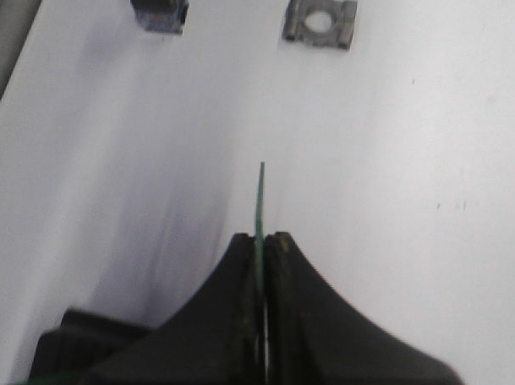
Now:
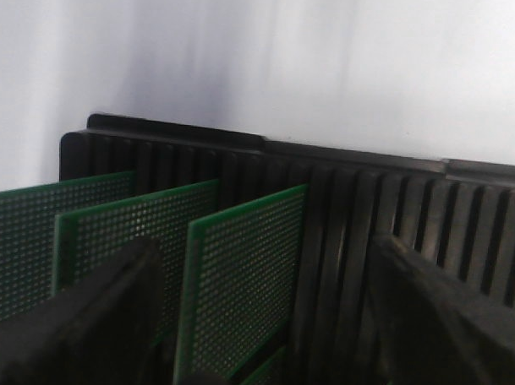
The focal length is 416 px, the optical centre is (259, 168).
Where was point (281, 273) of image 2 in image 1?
out of view
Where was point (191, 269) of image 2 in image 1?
out of view
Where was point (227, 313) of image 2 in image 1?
out of view
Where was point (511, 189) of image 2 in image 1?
out of view
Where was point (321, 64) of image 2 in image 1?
hidden
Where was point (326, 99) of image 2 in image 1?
hidden
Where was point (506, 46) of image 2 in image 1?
[368, 282]
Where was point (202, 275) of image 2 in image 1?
out of view
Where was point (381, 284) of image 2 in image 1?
on the gripper
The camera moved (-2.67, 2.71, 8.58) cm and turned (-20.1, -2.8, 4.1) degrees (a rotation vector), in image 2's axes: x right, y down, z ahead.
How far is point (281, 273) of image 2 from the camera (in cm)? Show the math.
In image 1: out of view, so can't triangulate
Depth by eye: about 16.7 cm
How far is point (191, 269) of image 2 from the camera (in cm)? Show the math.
In image 1: out of view, so can't triangulate
Depth by eye: about 11.1 cm
